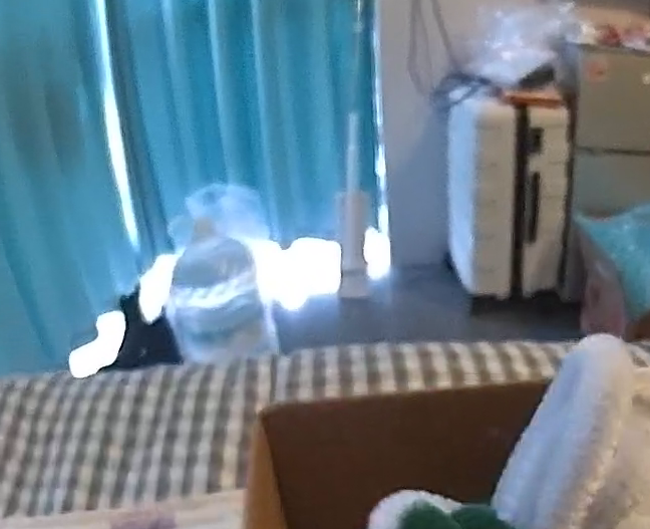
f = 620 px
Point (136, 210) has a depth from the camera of 7.1 feet.
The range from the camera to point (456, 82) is 6.1 feet.
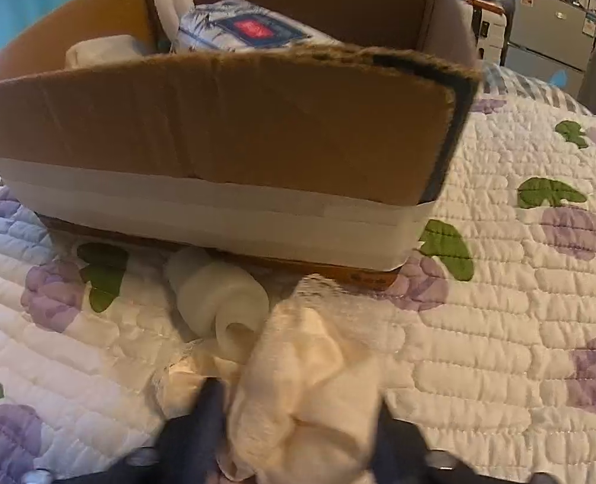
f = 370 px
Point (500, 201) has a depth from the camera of 0.6 feet.
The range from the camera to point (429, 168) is 0.3 feet.
